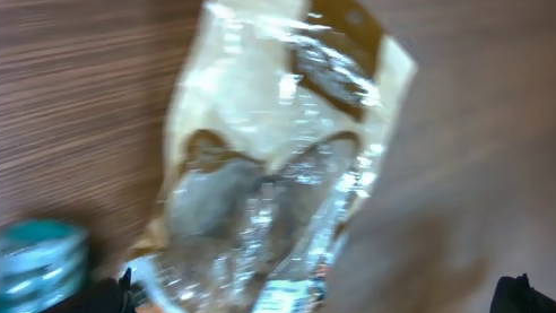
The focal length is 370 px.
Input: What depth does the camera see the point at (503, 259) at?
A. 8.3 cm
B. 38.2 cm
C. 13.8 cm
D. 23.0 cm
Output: B
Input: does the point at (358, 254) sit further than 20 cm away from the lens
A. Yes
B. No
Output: A
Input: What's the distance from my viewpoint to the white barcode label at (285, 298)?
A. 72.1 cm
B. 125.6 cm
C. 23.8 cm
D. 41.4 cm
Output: C
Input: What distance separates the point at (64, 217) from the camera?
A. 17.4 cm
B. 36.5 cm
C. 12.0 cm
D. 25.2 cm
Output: A
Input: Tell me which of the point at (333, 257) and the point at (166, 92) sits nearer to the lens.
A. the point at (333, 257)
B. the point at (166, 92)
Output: B
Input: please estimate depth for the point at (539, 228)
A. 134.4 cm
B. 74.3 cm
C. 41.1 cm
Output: C
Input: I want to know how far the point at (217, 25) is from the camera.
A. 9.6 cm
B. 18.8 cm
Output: B
